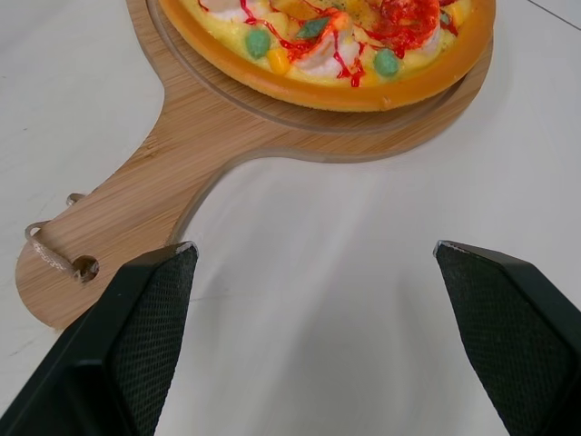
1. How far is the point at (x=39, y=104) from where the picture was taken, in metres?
roughly 0.160 m
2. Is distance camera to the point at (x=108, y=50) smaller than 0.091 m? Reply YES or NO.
NO
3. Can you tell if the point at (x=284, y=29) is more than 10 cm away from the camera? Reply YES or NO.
YES
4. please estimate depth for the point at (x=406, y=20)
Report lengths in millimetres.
roughly 160 mm
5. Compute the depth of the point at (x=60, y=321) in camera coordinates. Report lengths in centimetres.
roughly 12.2 cm
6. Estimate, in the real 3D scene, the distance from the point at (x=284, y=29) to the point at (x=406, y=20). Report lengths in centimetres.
roughly 5.7 cm
